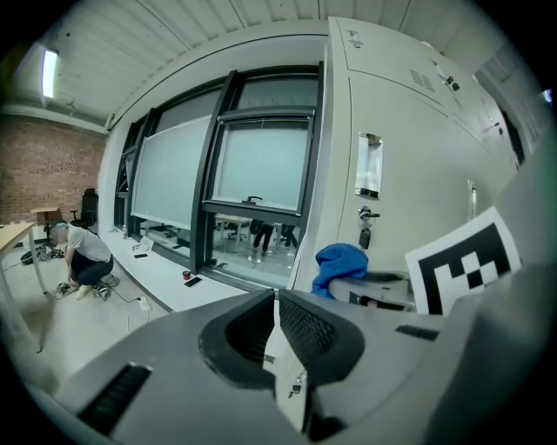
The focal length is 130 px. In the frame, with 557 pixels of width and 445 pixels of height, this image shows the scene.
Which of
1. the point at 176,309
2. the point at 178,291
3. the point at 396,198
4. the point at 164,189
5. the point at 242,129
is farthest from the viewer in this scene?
the point at 164,189

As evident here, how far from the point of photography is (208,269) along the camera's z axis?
1163 mm

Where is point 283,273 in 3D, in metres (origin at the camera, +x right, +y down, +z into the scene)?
(0.061, 0.477, 1.214)

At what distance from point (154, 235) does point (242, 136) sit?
1.915m

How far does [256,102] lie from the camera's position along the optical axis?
41.95 inches

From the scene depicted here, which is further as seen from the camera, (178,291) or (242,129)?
(242,129)

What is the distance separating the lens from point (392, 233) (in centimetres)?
16.6

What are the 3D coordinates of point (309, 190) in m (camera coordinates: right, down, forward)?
(0.235, -0.241, 0.918)

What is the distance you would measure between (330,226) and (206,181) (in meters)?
1.164

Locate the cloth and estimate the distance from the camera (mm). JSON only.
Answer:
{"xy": [337, 263], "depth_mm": 144}

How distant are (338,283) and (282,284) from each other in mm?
1107

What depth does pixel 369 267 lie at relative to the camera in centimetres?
17.7

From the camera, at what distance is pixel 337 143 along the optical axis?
0.175 metres

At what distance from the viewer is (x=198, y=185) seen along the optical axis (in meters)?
1.016

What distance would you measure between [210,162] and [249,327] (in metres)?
1.262

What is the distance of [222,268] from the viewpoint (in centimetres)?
125.5

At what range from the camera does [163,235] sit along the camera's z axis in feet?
5.076

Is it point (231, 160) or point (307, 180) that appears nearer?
point (307, 180)
